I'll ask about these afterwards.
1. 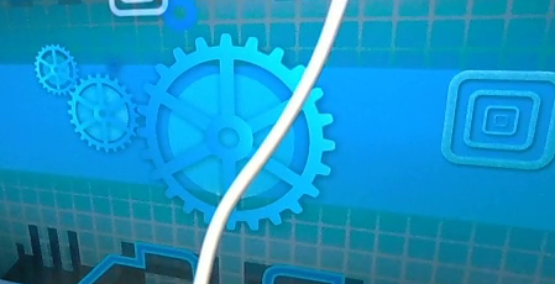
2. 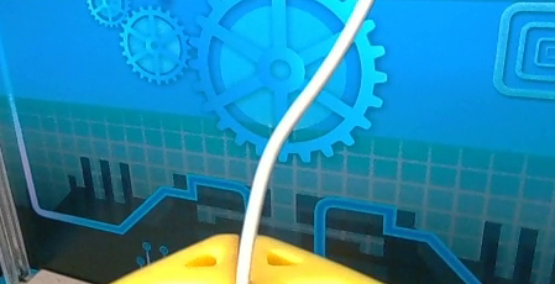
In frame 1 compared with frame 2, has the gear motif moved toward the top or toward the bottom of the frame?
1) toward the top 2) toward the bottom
2
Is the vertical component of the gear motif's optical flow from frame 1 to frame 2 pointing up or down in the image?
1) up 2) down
1
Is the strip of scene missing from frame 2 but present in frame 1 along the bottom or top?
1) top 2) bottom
1
